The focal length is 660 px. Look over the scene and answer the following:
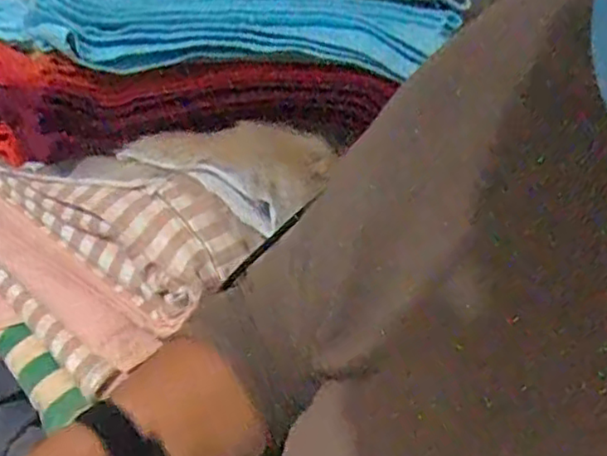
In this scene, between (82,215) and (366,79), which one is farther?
(366,79)

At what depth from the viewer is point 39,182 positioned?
46.5 centimetres

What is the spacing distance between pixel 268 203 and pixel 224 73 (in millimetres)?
103

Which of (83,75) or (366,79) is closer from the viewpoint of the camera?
(83,75)

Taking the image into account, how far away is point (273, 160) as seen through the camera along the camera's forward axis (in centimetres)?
45.3

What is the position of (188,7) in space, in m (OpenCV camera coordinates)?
(-0.081, -0.154, 0.467)

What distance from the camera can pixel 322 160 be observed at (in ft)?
1.510

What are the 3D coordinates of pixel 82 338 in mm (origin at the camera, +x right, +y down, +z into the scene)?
(-160, 80, 469)

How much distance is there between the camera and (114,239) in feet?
1.506

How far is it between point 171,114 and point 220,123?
0.115 feet

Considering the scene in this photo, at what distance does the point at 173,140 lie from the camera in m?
0.464

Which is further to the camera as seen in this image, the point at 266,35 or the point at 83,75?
the point at 266,35

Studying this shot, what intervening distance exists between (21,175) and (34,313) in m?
0.105

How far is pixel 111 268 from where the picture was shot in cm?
46.9

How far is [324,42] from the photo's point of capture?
50.2cm

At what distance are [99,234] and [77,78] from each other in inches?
4.21

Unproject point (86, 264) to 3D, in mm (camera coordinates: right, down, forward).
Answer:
(-159, 27, 476)

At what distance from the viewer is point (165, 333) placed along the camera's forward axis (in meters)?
0.463

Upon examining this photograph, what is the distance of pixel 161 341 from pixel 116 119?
0.158 m

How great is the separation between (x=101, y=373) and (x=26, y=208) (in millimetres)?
136

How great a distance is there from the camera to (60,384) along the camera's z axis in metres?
0.473
